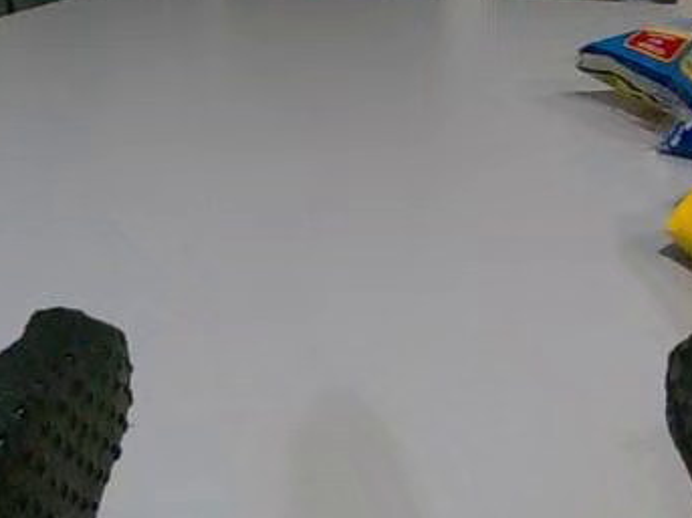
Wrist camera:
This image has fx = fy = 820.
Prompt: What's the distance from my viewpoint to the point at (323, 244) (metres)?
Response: 0.27 metres

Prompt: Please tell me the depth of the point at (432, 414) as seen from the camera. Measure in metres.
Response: 0.19 metres

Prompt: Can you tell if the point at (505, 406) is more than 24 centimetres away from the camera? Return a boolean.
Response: false

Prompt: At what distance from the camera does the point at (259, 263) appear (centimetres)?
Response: 25 centimetres

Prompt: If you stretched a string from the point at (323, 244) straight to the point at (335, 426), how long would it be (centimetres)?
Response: 10 centimetres

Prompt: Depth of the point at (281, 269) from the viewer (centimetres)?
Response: 25 centimetres

